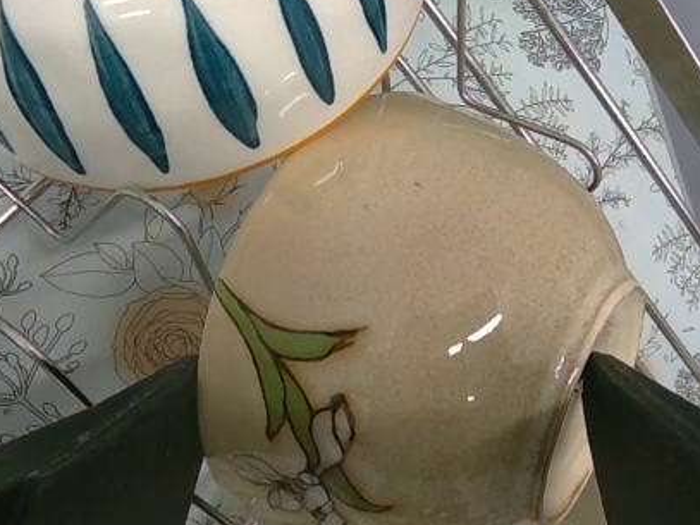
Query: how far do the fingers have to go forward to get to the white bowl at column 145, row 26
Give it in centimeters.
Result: 2.2 cm
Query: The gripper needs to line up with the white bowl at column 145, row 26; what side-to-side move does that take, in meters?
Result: left 0.041 m
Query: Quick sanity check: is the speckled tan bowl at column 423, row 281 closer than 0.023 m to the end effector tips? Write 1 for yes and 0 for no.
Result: 0
